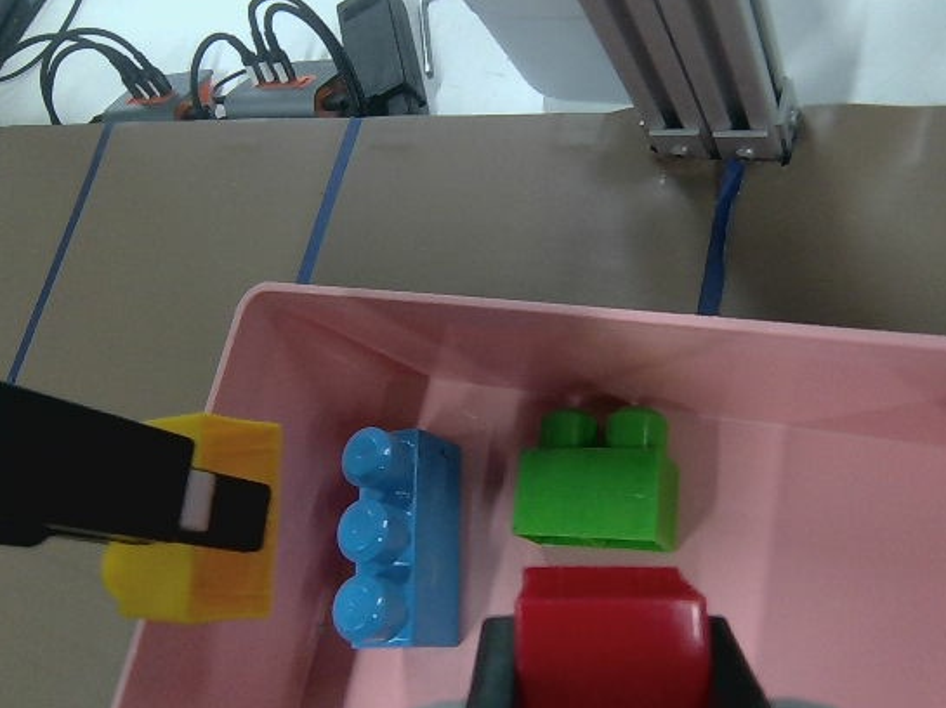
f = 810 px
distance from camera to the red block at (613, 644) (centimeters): 13
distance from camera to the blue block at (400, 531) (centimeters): 34
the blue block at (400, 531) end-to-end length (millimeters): 90
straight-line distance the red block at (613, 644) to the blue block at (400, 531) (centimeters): 23
